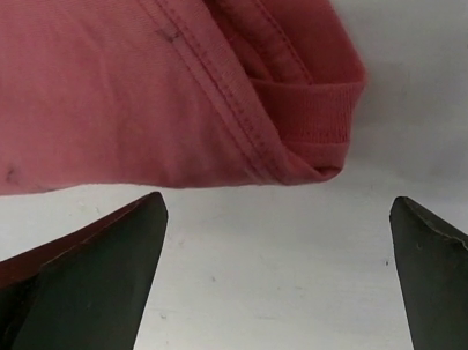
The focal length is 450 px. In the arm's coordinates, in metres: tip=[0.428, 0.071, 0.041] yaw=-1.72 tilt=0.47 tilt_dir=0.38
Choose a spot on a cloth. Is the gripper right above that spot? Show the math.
Cloth: pixel (117, 41)
Going straight down, the gripper lands at: (296, 170)
Error right in the picture ≈ -0.054 m
Error up in the picture ≈ 0.050 m
Picture right, in the arm's axes = (cos(yaw), sin(yaw)) = (cos(-1.72), sin(-1.72)) = (-0.149, -0.989)
Picture up, in the arm's axes = (-sin(yaw), cos(yaw)) = (0.989, -0.149)
Move = error right × picture right + error up × picture up = -0.054 × (-0.149, -0.989) + 0.050 × (0.989, -0.149) = (0.057, 0.046) m
Target = tip + move = (0.428, 0.071) + (0.057, 0.046) = (0.485, 0.117) m
Length of the move = √(0.057² + 0.046²) = 0.073 m
Lined up (within 0.02 m)? 0.073 ≥ 0.02, so no
